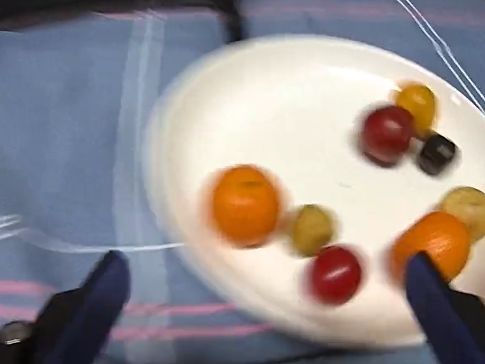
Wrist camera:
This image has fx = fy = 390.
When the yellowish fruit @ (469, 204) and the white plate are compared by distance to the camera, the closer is the yellowish fruit.
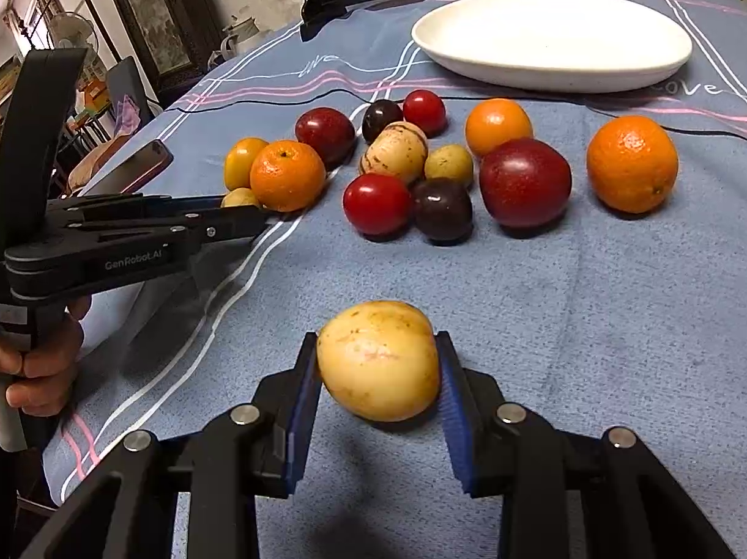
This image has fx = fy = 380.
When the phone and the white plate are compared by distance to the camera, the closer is the white plate.
